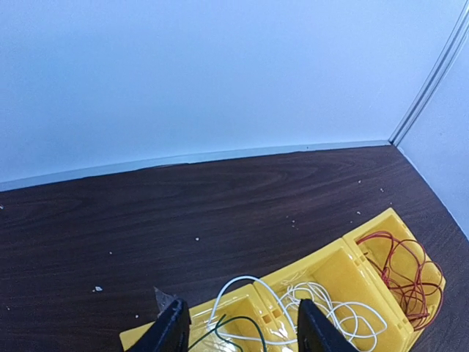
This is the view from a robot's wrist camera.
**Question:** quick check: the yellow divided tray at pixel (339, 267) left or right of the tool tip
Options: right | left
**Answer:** right

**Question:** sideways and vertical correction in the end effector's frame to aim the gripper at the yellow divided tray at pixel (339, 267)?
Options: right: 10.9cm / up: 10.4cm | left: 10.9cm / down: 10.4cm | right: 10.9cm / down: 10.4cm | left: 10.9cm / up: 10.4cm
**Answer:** right: 10.9cm / down: 10.4cm

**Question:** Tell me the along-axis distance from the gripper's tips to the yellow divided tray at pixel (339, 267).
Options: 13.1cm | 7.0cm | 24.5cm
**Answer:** 13.1cm

